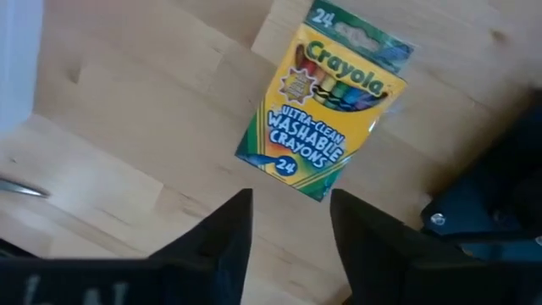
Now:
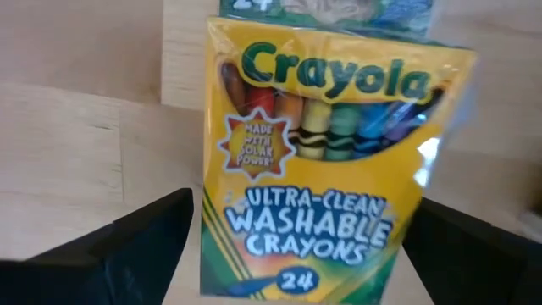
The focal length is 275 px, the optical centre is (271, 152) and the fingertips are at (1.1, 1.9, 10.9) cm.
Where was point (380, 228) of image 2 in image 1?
[336, 151]
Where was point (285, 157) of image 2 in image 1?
[307, 96]
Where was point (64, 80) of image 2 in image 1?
[208, 19]
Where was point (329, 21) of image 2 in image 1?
[355, 45]
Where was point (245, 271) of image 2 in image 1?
[263, 149]
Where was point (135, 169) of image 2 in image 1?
[221, 80]
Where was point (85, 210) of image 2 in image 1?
[184, 91]
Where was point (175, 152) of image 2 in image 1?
[248, 80]
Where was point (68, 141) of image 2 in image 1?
[194, 49]
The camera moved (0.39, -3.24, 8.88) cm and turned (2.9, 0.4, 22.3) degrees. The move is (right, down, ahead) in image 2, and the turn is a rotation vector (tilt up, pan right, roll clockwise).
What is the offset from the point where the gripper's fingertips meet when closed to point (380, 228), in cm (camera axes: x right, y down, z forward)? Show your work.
Same point in image 1: (336, 151)
Lens distortion: small
With the camera's turn undone = (336, 151) rotated by (-2.9, -0.4, -22.3) degrees = (331, 140)
Parallax in y = 140 - 228 = -88 px
Pixels from centre = 140 - 152 = -12 px
Depth = (focal length * move down - pixels from centre * move ahead) / parallax = (275 * (-3.24) - (-12) * 8.88) / (-88) = (-891 - (-106.56)) / (-88) = -784.44 / (-88) = 8.9 cm
Right of the camera = (x - centre x) * depth / focal length = (380 - 271) * 8.9 / 275 = 3.5 cm
Down from the camera = (y - centre y) * depth / focal length = (228 - 152) * 8.9 / 275 = 2.5 cm
Offset = (right, down, depth) - fingertips = (3.5, 2.5, 8.9) - (1.1, 1.9, 10.9) = (2.4, 0.6, -2.0) cm
Between the fingers? maybe
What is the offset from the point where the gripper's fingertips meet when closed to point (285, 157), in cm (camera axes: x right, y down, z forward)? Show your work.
Same point in image 1: (307, 96)
Lens distortion: small
With the camera's turn undone = (307, 96) rotated by (-2.9, -0.4, -22.3) degrees = (284, 101)
Parallax in y = 101 - 157 = -56 px
Pixels from centre = 101 - 152 = -51 px
Depth = (focal length * move down - pixels from centre * move ahead) / parallax = (275 * (-3.24) - (-51) * 8.88) / (-56) = (-891 - (-452.88)) / (-56) = -438.12 / (-56) = 7.8 cm
Right of the camera = (x - centre x) * depth / focal length = (285 - 271) * 7.8 / 275 = 0.4 cm
Down from the camera = (y - centre y) * depth / focal length = (157 - 152) * 7.8 / 275 = 0.1 cm
Offset = (right, down, depth) - fingertips = (0.4, 0.1, 7.8) - (1.1, 1.9, 10.9) = (-0.7, -1.8, -3.1) cm
Between the fingers? no
